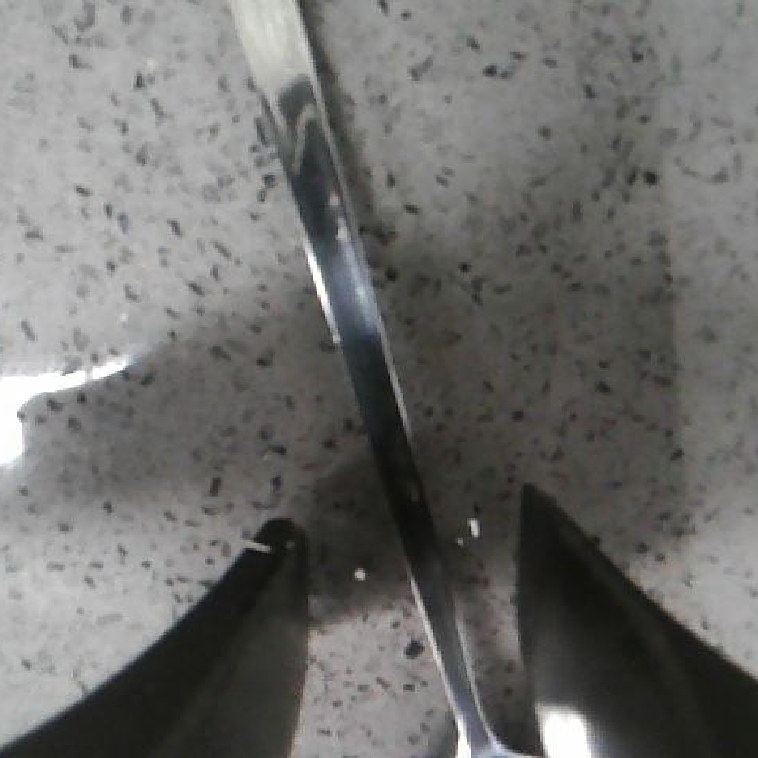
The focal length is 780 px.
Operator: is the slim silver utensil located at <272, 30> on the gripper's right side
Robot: Nope
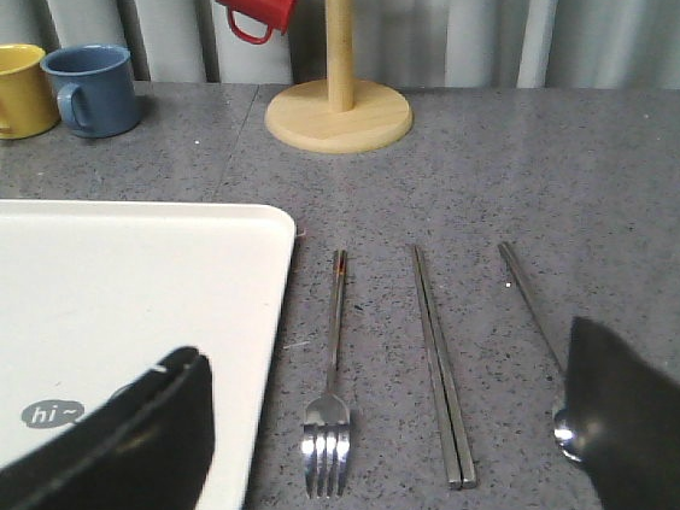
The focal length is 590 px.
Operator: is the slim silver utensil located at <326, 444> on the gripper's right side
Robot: Nope
